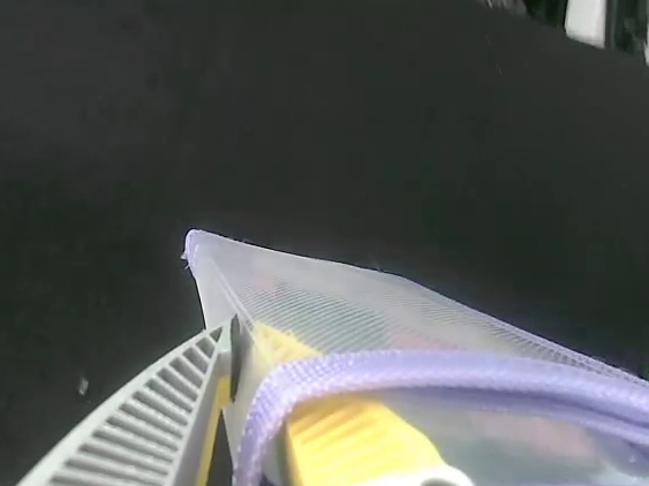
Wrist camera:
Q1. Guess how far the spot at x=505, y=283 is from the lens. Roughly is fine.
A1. 34 centimetres.

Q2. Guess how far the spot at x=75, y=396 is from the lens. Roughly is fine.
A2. 28 centimetres.

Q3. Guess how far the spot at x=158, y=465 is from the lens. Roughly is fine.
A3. 8 centimetres.

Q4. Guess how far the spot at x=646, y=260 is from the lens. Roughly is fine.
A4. 36 centimetres.

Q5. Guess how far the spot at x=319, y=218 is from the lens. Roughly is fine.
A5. 32 centimetres.

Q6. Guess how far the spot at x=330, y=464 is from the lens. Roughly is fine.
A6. 8 centimetres.

